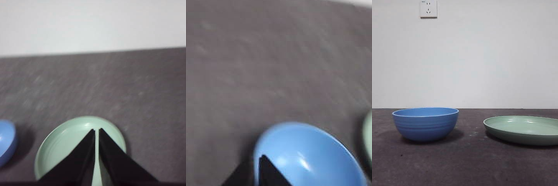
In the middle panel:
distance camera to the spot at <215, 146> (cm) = 41
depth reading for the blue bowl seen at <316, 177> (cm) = 42
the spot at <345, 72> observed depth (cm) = 64
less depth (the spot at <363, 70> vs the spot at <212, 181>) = spot at <212, 181>
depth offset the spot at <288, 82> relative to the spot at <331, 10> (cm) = -25
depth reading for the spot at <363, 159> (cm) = 50
